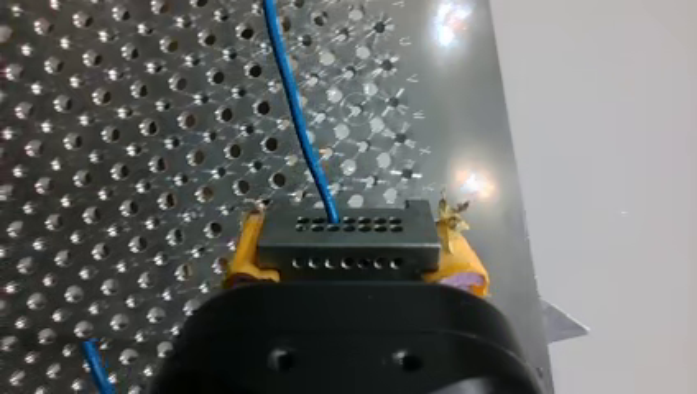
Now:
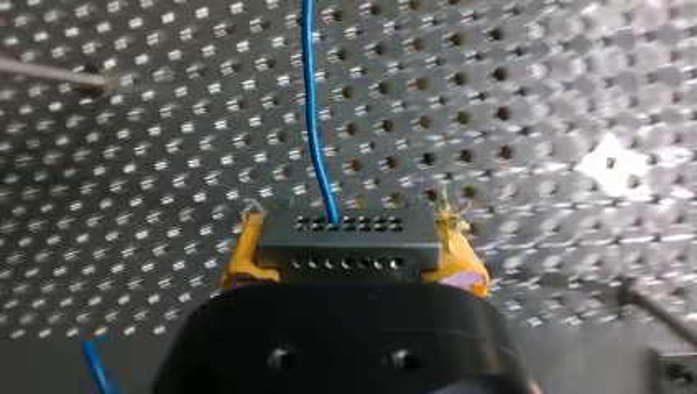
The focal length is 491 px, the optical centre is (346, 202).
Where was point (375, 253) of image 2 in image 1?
moved
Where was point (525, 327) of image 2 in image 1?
out of view
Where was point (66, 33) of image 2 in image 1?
out of view
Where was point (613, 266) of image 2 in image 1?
hidden
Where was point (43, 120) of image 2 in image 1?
out of view
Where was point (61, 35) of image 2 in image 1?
out of view
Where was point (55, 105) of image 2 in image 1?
out of view
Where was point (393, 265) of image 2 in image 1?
moved
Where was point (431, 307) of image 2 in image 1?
on the gripper
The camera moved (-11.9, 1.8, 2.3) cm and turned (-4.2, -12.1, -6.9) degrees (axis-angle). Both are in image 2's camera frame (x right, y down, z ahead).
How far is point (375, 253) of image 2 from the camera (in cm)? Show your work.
In image 1: it moved, so can't triangulate
Depth by eye ≈ 11.2 cm
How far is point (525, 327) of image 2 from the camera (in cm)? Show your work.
In image 1: out of view, so can't triangulate
Depth by eye ≈ 27.1 cm
